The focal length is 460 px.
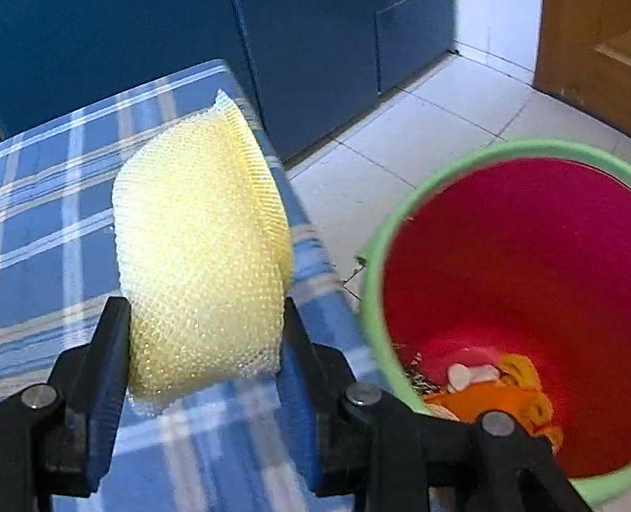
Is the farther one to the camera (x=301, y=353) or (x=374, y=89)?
(x=374, y=89)

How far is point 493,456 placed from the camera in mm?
71

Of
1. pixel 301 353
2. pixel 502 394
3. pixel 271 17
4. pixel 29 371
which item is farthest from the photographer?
pixel 271 17

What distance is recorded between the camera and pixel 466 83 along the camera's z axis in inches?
48.78

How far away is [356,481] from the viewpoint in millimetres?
75

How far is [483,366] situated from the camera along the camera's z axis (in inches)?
17.07

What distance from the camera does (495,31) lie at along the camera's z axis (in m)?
1.17

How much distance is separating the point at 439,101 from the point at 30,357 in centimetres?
121.3

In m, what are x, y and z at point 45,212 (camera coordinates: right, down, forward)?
(-0.196, -0.029, 0.290)

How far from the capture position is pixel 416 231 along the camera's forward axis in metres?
0.31

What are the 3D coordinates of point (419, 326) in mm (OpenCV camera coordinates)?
(103, 70, 433)

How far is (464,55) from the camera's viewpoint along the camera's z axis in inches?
51.89

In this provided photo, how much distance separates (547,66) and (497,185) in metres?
1.05

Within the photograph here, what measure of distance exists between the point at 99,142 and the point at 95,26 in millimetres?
364

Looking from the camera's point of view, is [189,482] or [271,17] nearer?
[189,482]

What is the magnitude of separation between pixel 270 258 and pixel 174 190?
0.114 feet

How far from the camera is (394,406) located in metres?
0.09

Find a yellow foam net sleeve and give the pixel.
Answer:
[197,237]
